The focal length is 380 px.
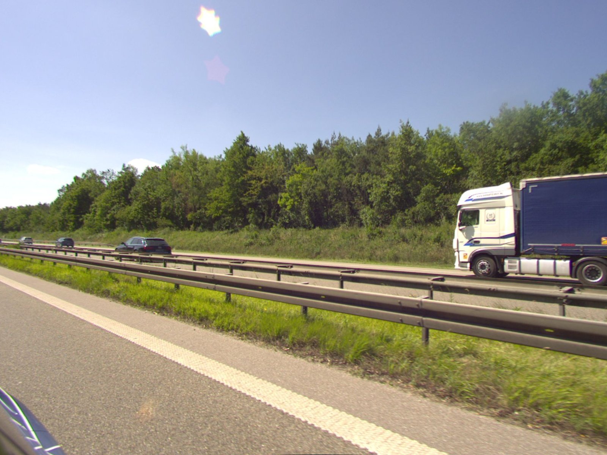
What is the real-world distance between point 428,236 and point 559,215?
1630 centimetres

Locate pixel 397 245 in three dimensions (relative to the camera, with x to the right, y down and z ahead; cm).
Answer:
(785, 147, 3113)

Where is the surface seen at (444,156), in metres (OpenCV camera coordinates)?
(14.15, -6.94, 37.25)

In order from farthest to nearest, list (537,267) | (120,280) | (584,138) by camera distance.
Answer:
(584,138), (537,267), (120,280)

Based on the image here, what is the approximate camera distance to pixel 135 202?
74061mm

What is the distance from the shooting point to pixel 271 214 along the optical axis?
2094 inches

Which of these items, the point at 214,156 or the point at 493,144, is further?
the point at 214,156

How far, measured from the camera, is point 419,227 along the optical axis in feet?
109

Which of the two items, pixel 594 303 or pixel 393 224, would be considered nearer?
pixel 594 303

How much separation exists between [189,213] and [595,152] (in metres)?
52.5

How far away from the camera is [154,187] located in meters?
72.3

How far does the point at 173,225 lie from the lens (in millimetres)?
66876

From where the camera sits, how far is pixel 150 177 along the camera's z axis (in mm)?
76749

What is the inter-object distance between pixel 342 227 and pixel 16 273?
1101 inches

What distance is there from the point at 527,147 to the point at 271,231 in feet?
96.2

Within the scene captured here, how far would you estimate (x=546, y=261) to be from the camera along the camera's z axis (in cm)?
1400

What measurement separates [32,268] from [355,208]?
30901 mm

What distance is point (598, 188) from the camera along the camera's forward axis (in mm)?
12966

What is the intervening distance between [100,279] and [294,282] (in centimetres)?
537

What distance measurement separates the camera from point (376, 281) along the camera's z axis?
25.1ft

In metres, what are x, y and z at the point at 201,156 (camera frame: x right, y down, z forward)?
(-16.27, -11.00, 61.29)

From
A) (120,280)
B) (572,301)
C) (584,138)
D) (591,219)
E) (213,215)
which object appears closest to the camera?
(572,301)

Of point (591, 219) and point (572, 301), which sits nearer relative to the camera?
point (572, 301)
